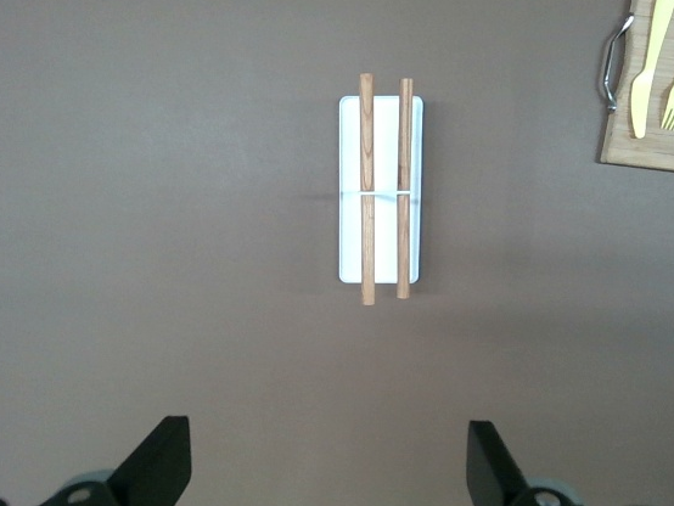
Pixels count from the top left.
Q1. Depth estimate for point column 9, row 364, please.
A1. 688 millimetres

Q2. How far is point column 256, row 162 away from point column 651, row 114?
A2. 504 millimetres

Q3. Tell me the distance from the viewpoint to point column 672, row 158.
A3. 580 millimetres

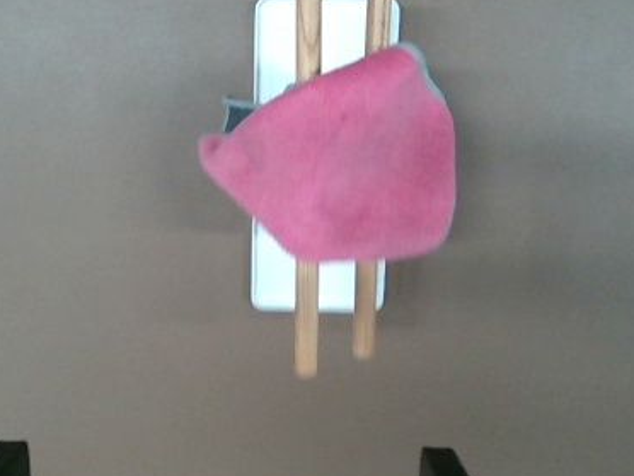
Q4. Depth estimate for point column 113, row 14, please.
A4. 482 millimetres

Q5. How far is point column 94, row 28 away from point column 113, row 14?
A5. 18 millimetres

Q6. Tell me the distance from the viewpoint to point column 94, row 28.
A6. 483 millimetres

